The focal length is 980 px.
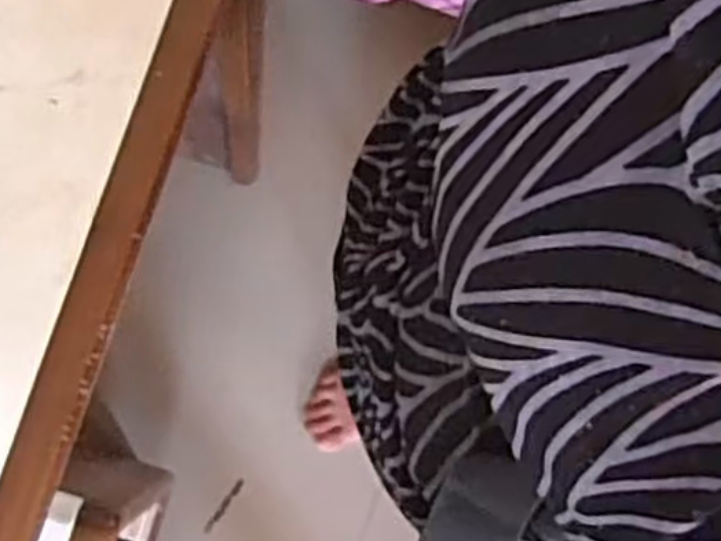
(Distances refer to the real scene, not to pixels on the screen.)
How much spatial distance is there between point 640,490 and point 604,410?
0.080ft

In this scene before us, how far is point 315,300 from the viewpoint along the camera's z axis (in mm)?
1344

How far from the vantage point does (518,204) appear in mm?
257

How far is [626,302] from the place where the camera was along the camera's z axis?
0.24 meters

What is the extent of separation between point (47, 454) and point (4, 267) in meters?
0.11

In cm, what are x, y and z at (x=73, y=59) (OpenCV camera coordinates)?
(-17.3, -12.7, 57.7)

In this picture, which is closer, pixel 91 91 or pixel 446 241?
pixel 446 241

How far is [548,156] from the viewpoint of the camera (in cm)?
24.7

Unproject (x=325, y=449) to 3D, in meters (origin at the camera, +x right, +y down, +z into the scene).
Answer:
(-0.047, 0.233, 1.283)

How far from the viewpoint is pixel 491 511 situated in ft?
1.18

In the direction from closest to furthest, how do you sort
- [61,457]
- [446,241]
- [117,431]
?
[446,241] < [61,457] < [117,431]

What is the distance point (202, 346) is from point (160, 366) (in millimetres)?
64

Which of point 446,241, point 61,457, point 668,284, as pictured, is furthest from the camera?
point 61,457

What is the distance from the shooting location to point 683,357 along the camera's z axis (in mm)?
233

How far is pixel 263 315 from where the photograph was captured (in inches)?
52.30

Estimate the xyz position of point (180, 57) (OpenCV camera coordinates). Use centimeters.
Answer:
(-10.8, -12.8, 58.4)

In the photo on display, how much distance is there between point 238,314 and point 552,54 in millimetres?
1102

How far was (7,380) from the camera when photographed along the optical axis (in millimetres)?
542

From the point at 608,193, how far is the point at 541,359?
0.05 m

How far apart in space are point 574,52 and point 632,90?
1.9cm

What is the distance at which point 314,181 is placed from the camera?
1.32 metres

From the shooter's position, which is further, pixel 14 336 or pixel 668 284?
pixel 14 336

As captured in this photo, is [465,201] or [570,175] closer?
[570,175]
